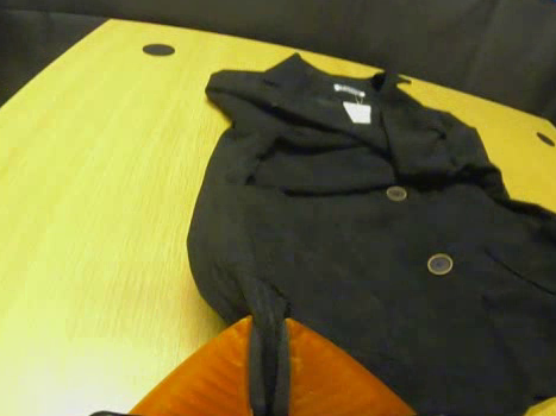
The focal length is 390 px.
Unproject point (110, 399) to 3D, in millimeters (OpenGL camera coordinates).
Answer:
(-90, -124, -169)

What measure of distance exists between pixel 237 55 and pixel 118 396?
1.920 ft

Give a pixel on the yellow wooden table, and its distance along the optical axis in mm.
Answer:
(49,228), 244 mm

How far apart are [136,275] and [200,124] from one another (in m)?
0.225

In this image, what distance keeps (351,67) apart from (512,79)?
450 mm

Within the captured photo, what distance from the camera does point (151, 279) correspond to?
0.790ft

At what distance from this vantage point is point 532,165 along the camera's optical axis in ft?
1.839

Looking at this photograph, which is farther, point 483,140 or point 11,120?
point 483,140

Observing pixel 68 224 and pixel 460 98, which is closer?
pixel 68 224

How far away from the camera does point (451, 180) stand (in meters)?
0.389

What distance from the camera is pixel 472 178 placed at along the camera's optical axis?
1.311ft

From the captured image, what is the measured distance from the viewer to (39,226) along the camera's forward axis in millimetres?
243

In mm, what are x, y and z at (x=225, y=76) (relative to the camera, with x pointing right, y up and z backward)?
(-69, 193, -459)

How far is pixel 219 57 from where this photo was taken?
0.565m

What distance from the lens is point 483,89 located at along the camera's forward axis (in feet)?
2.567

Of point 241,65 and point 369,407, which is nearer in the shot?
point 369,407

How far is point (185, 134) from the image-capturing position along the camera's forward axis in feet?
1.237

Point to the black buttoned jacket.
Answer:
(394, 240)

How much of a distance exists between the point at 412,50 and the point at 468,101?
17.8 cm
